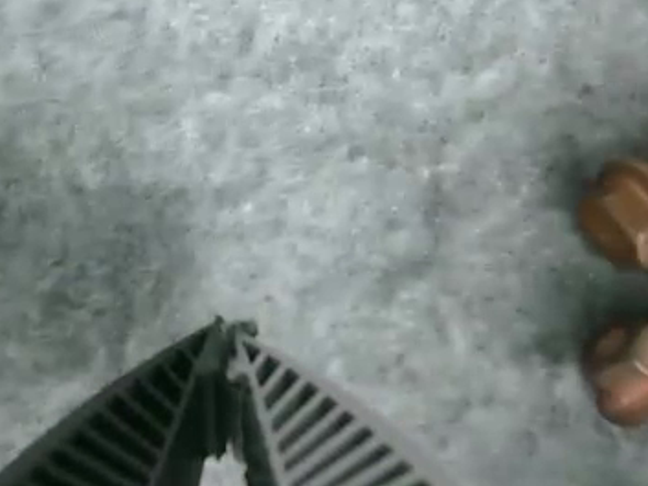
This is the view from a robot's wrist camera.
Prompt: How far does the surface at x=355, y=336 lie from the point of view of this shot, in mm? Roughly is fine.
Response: 147 millimeters

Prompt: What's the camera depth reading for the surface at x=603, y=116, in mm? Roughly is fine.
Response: 154 millimeters

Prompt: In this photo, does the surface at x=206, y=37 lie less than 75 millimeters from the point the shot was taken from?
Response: no

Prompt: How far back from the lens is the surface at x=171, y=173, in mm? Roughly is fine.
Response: 145 millimeters

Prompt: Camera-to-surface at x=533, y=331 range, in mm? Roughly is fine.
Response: 151 millimeters

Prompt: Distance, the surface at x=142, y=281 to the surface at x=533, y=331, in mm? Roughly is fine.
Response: 70 millimeters

